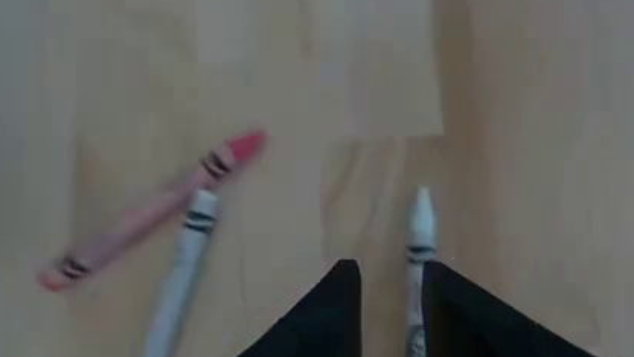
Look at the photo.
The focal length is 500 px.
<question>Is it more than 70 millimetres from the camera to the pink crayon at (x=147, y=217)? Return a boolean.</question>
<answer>True</answer>
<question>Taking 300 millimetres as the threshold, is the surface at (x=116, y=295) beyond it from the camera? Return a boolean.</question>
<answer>False</answer>
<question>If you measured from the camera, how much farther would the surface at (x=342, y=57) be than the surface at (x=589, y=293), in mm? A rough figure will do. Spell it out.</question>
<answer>Twenty-six millimetres.</answer>
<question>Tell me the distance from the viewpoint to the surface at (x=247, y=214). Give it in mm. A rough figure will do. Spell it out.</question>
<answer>One hundred eighty-one millimetres.</answer>
